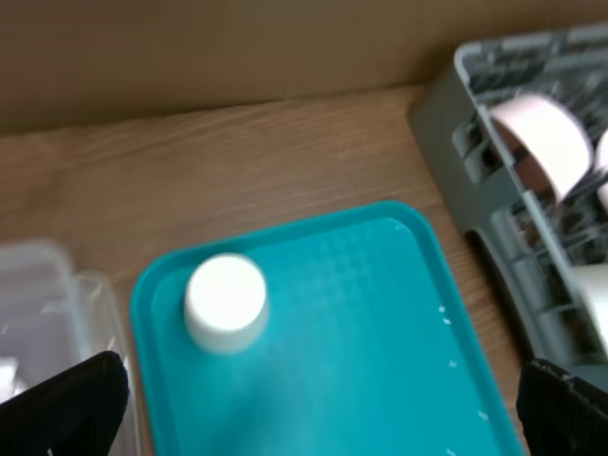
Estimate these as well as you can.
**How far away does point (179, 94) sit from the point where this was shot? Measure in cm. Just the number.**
41.6

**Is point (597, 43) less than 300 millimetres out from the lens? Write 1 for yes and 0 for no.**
0

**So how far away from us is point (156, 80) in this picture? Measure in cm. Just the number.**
38.8

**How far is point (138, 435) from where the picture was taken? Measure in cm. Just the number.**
33.8

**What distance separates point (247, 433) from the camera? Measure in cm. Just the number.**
35.1

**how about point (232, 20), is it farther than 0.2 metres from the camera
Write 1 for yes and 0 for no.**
1

